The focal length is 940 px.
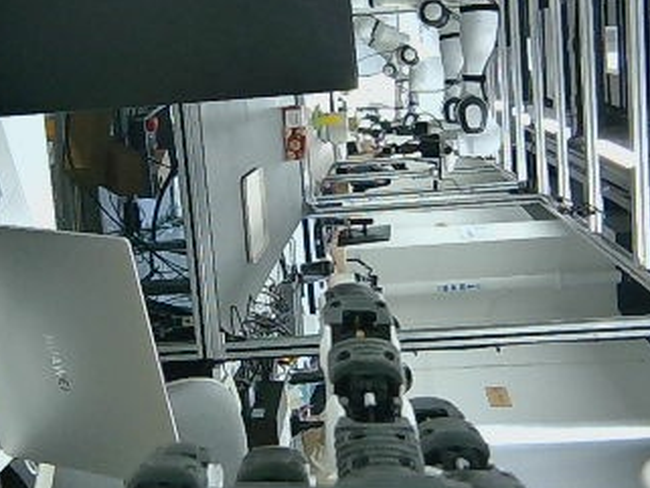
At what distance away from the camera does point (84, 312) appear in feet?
2.706

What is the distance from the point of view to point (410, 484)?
0.104 metres

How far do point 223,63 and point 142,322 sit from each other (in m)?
0.244

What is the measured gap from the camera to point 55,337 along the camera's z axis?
86.5 cm

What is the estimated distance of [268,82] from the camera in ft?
2.283

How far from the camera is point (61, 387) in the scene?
35.30 inches

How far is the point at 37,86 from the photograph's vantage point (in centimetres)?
72.7

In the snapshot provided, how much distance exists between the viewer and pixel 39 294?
845 mm

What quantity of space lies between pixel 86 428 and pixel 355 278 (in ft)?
2.296

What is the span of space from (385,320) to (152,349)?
613 millimetres

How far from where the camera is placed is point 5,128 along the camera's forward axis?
3.255 feet

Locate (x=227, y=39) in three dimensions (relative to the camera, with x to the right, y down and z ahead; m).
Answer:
(-0.071, -0.149, 0.680)

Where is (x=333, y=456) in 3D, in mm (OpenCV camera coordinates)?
(2, 42, 188)

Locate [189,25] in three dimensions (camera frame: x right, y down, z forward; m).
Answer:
(-0.099, -0.160, 0.678)

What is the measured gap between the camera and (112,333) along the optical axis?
824mm
